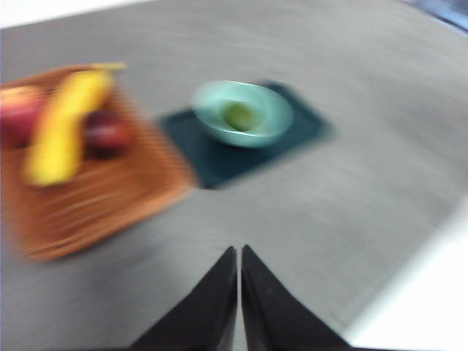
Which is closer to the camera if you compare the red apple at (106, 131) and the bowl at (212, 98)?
The red apple.
